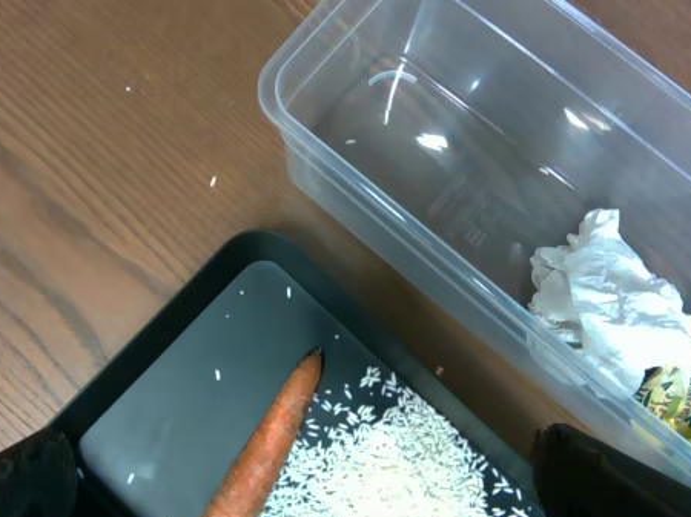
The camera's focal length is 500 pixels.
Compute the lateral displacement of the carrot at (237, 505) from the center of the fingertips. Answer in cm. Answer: Best guess: 3.3 centimetres left.
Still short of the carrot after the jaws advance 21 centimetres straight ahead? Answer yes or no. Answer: No
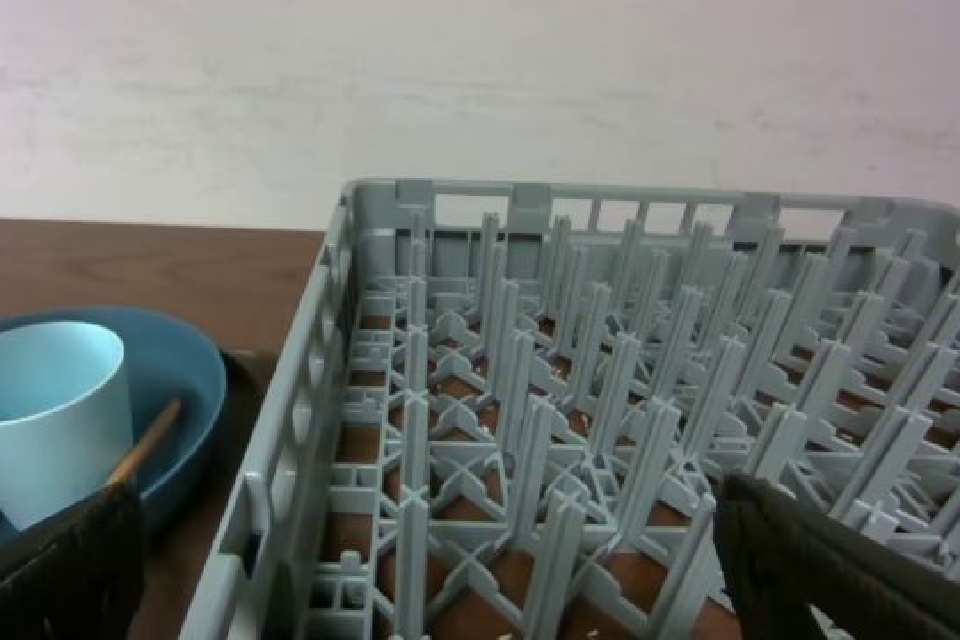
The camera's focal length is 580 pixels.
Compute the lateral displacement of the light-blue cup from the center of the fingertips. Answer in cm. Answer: Best guess: 14.3 centimetres left.
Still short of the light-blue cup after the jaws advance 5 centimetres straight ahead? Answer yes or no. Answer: Yes
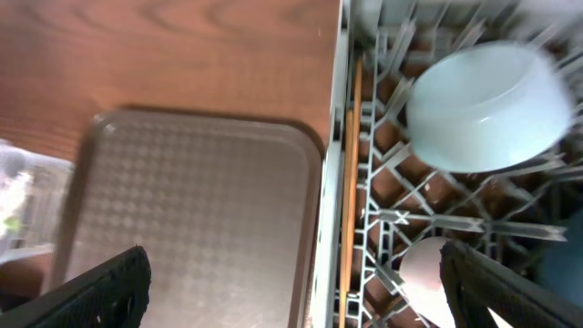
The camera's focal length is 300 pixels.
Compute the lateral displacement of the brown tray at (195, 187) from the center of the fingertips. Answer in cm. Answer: Best guess: 11.2 centimetres left.
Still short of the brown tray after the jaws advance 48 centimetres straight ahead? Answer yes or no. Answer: No
